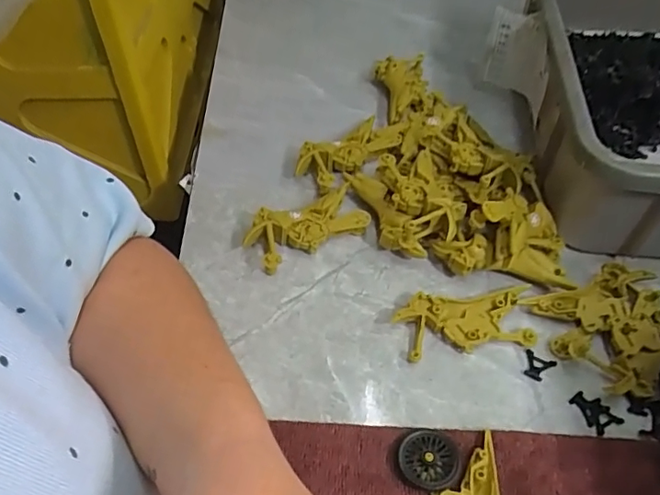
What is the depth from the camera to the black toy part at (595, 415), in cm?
35.9
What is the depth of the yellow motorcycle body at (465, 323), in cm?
39.5
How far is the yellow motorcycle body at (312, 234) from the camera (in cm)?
44.6
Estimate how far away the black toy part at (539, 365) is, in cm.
37.8
